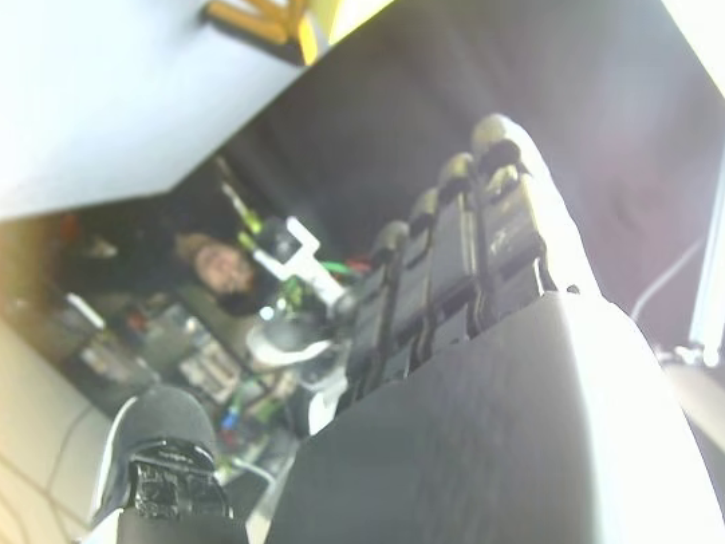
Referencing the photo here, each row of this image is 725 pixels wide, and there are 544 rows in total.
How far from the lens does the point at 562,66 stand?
73.5cm

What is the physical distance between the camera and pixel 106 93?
1.201ft

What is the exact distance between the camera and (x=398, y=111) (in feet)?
2.86

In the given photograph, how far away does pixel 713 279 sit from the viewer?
387 millimetres

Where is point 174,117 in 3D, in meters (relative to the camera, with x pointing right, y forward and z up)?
(-0.204, 0.509, 0.169)

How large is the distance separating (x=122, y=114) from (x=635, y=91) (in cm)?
73.7

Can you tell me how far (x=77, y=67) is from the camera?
31.0 cm

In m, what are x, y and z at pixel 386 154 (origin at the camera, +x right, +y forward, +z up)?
(0.050, 0.917, 0.239)

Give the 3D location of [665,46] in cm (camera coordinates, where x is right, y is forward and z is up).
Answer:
(46.5, 66.6, 34.8)

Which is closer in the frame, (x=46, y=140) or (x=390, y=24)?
(x=46, y=140)

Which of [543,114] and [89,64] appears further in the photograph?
[543,114]

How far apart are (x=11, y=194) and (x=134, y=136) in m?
0.13

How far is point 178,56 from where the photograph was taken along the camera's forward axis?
400mm

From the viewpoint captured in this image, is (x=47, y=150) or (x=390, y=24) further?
(x=390, y=24)

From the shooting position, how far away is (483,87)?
79.7 centimetres

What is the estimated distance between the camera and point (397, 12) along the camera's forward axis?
0.80 metres

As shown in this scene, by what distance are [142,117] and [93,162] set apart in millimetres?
69

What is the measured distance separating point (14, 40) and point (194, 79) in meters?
0.23

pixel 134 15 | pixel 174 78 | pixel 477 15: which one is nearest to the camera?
pixel 134 15

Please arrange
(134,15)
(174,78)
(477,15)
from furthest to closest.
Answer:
(477,15)
(174,78)
(134,15)

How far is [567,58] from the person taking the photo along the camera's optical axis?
727 mm

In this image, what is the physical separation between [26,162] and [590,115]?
77.9 centimetres

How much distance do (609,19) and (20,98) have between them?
0.76 m
